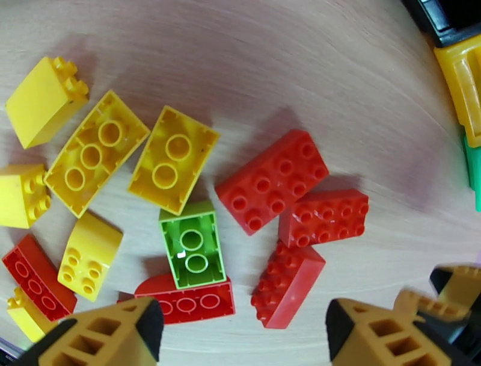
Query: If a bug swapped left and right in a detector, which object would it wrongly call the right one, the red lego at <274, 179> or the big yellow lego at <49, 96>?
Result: the big yellow lego
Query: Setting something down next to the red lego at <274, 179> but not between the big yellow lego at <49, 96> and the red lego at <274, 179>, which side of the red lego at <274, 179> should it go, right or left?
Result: right
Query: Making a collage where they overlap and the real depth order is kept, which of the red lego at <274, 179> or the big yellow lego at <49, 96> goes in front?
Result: the big yellow lego
